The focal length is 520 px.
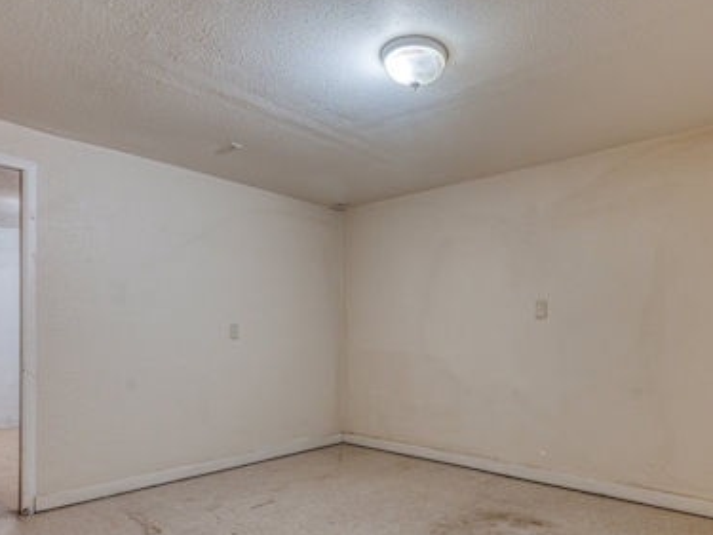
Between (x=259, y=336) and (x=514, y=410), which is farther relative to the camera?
(x=259, y=336)

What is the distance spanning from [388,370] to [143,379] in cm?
205

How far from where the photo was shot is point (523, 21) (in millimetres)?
2102

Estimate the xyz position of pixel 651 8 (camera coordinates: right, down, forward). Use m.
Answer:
(1.14, -0.99, 1.97)

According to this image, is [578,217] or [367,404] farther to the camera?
[367,404]

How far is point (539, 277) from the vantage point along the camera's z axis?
3.74 metres

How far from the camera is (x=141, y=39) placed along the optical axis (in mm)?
2431

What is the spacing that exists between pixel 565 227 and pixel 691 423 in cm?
154

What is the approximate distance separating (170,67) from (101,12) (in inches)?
16.8

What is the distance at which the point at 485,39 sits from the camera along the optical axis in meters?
2.23

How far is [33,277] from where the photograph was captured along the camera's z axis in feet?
11.3

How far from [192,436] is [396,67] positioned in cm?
308

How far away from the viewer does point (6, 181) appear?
15.4ft

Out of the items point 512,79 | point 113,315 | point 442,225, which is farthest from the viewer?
point 442,225

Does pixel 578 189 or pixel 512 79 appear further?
pixel 578 189

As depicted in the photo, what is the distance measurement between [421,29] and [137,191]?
256cm

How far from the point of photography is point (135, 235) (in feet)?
12.8

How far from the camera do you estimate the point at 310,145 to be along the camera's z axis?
3.61m

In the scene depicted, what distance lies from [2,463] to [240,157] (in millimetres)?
3430

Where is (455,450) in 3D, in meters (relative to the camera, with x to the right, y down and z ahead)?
(0.84, 1.54, 4.13)

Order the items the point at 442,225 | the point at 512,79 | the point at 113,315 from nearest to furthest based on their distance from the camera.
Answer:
the point at 512,79, the point at 113,315, the point at 442,225

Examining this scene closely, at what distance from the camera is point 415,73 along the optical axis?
236 cm

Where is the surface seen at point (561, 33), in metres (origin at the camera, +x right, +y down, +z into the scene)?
(0.86, -0.96, 2.16)
